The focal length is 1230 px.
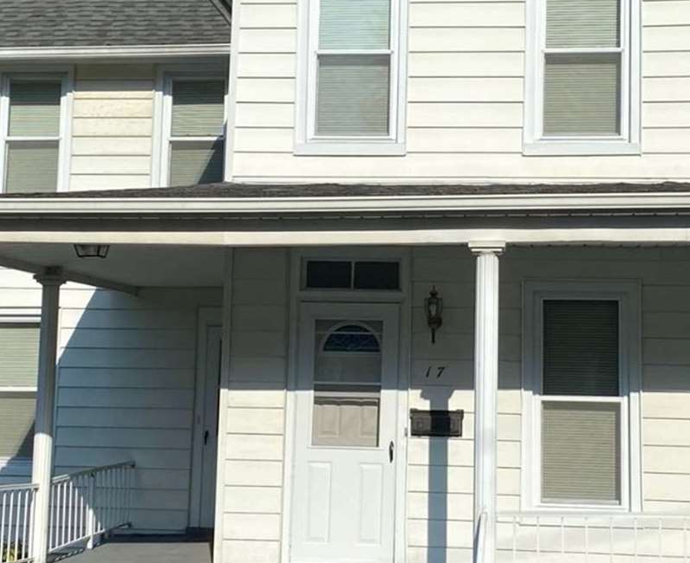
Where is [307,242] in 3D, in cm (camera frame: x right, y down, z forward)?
(-28, -30, 929)

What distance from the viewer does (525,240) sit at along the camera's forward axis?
29.3 feet

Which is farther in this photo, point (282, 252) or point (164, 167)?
point (164, 167)

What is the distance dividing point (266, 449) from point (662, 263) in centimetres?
366

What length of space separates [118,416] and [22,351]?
4.56 ft

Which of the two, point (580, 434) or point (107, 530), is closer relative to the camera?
point (580, 434)

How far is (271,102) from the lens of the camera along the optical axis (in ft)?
34.7

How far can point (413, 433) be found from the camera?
10.4 metres

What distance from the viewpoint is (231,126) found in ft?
34.8

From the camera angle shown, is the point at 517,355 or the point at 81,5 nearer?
the point at 517,355

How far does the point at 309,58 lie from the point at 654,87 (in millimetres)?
2922

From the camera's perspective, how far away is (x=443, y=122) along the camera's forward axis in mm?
10333

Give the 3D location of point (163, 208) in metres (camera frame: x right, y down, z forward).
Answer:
(-1.36, -0.55, 9.26)

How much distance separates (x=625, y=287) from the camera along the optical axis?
33.5 ft

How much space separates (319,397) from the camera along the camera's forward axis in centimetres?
1061

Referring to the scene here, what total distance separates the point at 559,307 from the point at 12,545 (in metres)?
5.58

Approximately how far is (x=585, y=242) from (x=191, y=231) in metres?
2.95

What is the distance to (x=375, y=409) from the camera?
10.5 m

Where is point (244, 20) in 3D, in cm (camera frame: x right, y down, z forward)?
(-87, -227, 1062)

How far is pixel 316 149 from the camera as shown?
34.3 feet

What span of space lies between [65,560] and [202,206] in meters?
4.13
